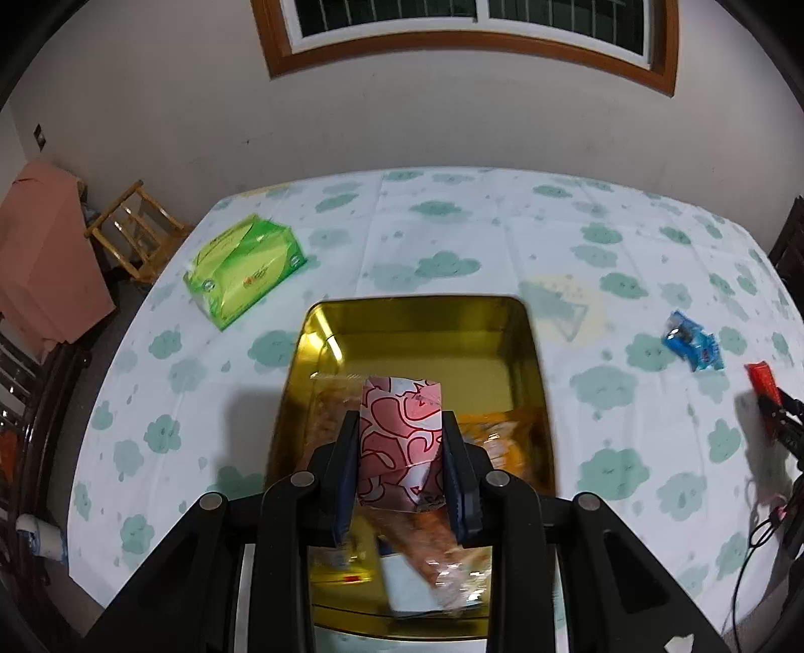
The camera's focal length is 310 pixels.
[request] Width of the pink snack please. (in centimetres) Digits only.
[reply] 2.7
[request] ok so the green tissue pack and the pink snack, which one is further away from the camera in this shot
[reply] green tissue pack
